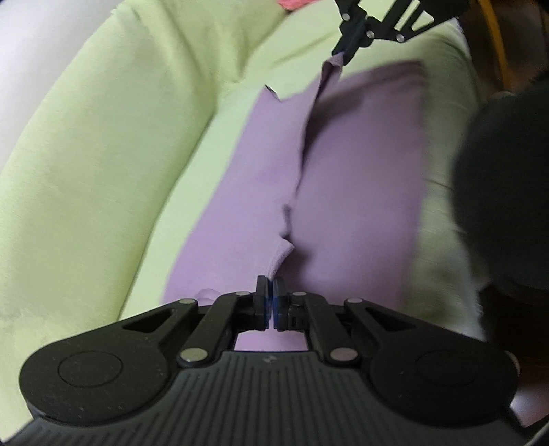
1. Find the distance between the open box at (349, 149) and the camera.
I can't spot any open box.
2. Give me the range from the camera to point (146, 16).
47.4 cm
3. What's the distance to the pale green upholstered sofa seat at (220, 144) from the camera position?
50.3 cm
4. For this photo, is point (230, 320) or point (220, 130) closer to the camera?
point (230, 320)
